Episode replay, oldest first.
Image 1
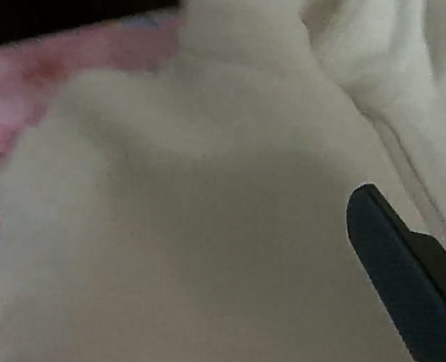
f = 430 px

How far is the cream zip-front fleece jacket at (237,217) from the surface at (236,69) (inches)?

3.2 inches

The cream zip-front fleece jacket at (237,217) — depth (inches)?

7.2 inches

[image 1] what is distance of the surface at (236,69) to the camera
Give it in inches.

8.5 inches

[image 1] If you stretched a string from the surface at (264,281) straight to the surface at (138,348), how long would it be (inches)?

2.2 inches

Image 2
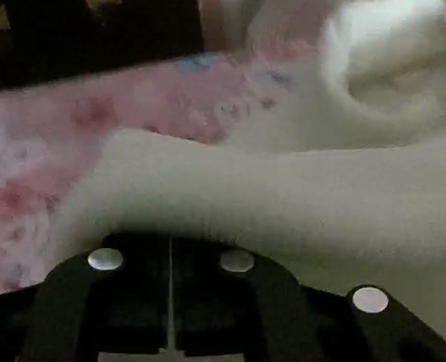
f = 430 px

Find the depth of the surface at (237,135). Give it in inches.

11.2 inches

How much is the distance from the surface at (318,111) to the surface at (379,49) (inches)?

2.9 inches

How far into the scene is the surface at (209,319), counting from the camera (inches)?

3.2 inches

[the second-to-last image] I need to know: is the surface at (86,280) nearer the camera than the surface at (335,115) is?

Yes

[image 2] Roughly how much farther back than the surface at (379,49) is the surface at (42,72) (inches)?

8.3 inches

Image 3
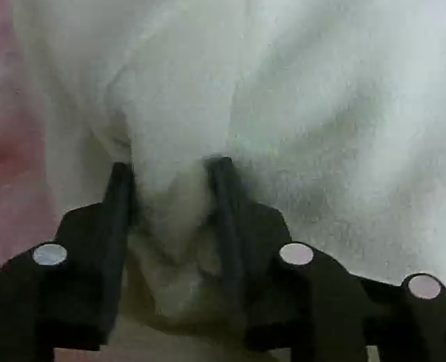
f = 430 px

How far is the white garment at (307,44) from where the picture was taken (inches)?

4.7 inches

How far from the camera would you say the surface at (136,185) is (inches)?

4.3 inches

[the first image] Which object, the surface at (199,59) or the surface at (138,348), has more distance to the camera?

The surface at (199,59)

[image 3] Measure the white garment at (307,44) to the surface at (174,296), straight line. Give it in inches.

3.2 inches

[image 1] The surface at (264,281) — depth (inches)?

6.7 inches

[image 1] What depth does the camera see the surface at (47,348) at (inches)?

6.0 inches

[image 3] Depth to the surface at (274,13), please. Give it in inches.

4.8 inches

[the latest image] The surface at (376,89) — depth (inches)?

4.6 inches

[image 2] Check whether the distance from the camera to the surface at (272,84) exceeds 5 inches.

Yes

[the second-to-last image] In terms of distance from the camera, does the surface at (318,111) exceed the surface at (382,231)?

Yes

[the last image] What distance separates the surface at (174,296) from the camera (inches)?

4.4 inches

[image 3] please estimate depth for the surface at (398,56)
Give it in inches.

4.7 inches

